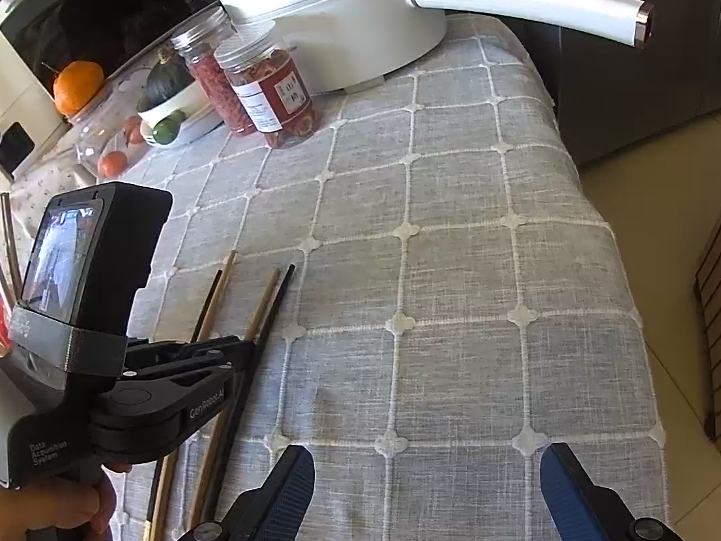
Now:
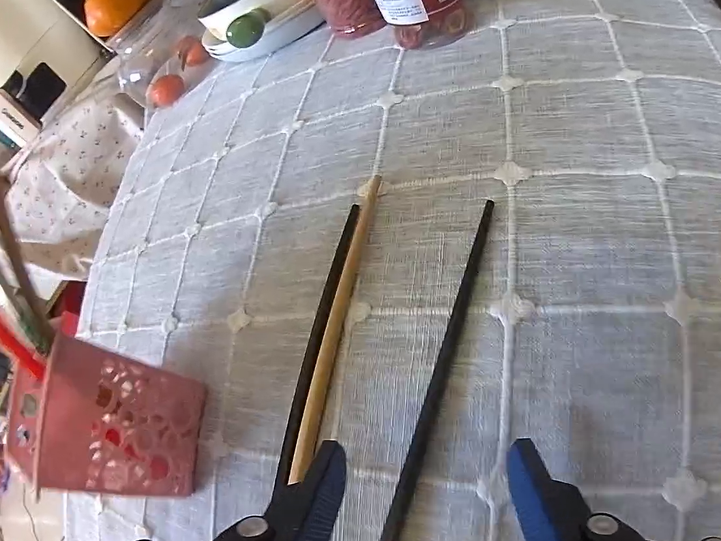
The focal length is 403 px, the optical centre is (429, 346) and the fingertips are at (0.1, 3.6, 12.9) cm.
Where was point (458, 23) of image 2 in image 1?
[307, 126]
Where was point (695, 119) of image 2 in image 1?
[452, 185]
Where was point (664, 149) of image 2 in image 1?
[417, 213]
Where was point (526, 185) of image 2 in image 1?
[316, 252]
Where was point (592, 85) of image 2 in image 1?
[380, 171]
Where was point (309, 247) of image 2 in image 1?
[193, 299]
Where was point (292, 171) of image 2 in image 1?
[189, 245]
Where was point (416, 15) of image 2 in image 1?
[273, 126]
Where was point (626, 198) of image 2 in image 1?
[378, 253]
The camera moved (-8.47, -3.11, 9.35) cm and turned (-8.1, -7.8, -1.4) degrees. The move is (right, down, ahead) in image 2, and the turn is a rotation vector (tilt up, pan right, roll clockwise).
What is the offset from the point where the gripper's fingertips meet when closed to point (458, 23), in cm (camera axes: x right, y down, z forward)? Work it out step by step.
Match in image 1: (307, 126)
Lens distortion: too large to triangulate
Depth by eye ≈ 20.7 cm
Right of the camera ≈ 2.0 cm
Down from the camera ≈ -21.9 cm
From the fingertips = (right, down, depth) - fingertips = (2.0, -21.9, 20.7) - (0.1, 3.6, 12.9) = (1.9, -25.5, 7.8) cm
If I closed now, would that point be between the fingertips? no
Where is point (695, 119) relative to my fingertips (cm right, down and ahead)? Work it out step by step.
Match in image 1: (452, 185)
Lens distortion: too large to triangulate
Depth by eye ≈ 15.0 cm
Right of the camera ≈ 13.9 cm
Down from the camera ≈ -11.8 cm
From the fingertips = (right, down, depth) - fingertips = (13.9, -11.8, 15.0) - (0.1, 3.6, 12.9) = (13.8, -15.4, 2.1) cm
If I closed now, would that point be between the fingertips? no
